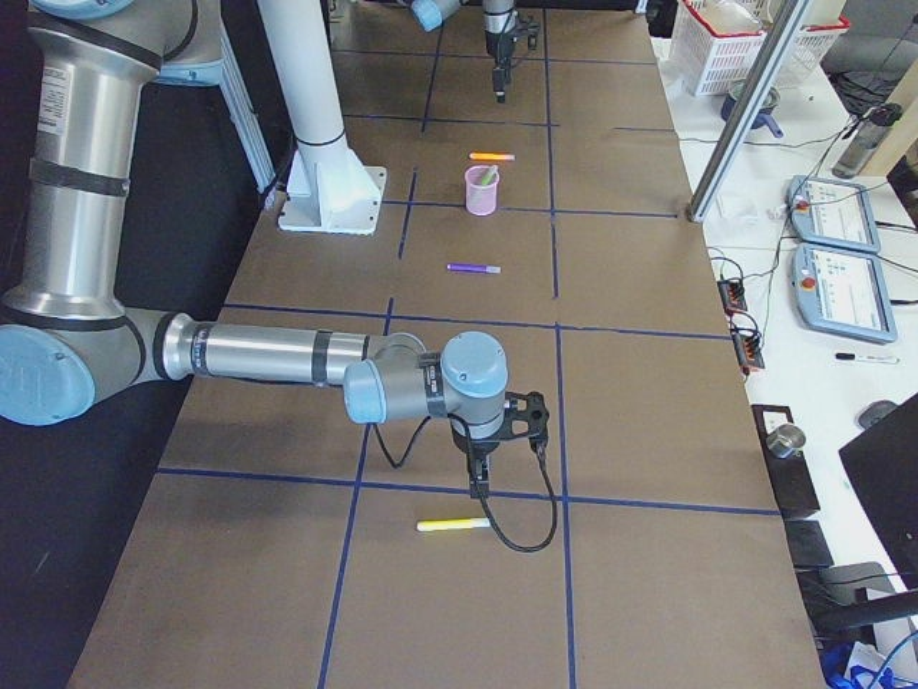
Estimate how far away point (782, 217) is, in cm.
159.4
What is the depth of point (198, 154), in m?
1.27
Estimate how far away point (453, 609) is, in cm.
89.8
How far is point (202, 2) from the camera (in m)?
0.64
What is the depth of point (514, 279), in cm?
132.2
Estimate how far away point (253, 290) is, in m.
1.30
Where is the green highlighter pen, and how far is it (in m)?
(491, 172), 1.425 m
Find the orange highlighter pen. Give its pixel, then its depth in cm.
(475, 155), 160.0 cm
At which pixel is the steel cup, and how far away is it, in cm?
(783, 439), 108.2 cm
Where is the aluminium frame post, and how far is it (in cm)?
(781, 22), 103.0 cm
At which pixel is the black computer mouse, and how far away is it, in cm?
(872, 412), 119.5 cm
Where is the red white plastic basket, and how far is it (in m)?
(720, 46), 1.816 m
